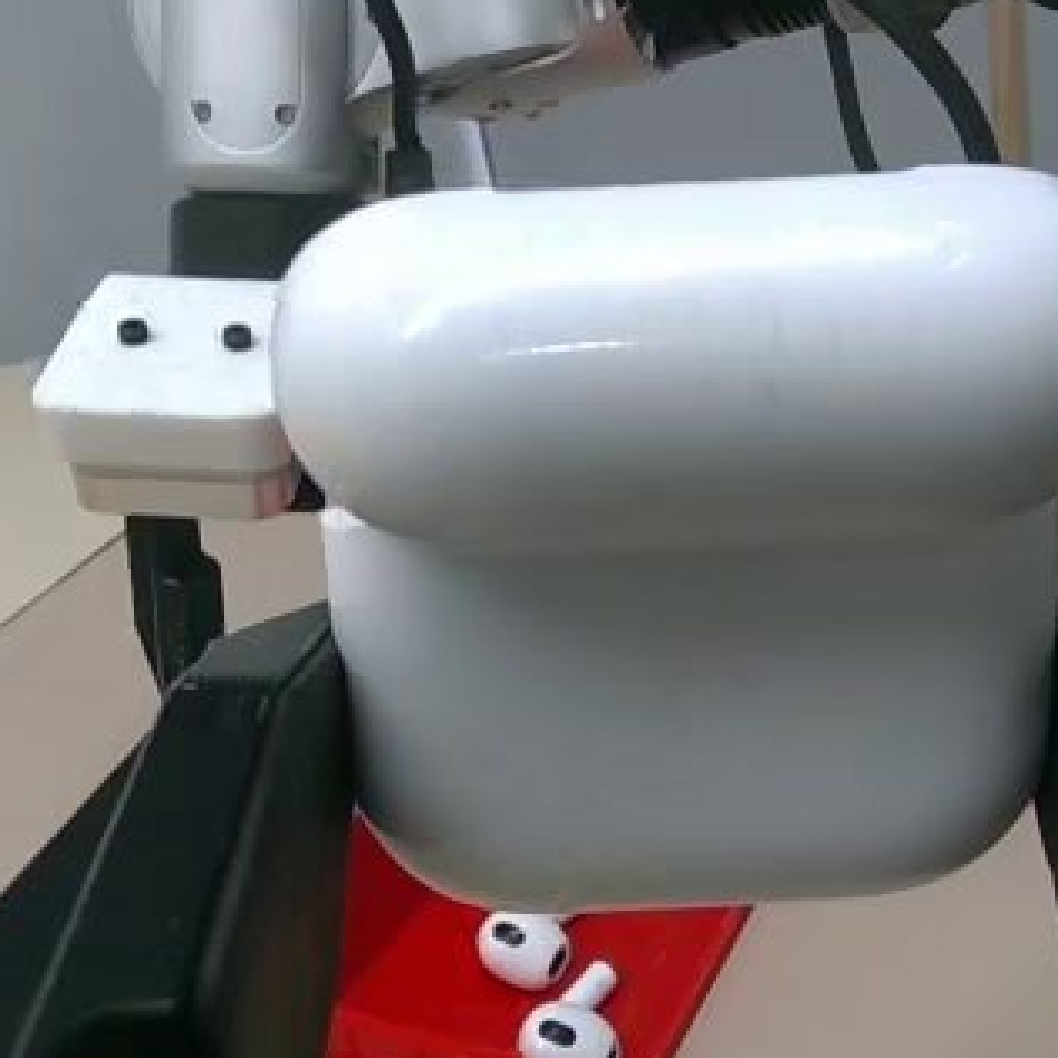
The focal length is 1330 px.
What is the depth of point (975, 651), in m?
0.09
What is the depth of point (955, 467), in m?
0.07
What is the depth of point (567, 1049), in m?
0.23
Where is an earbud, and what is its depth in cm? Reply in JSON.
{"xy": [570, 1046], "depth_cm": 23.0}
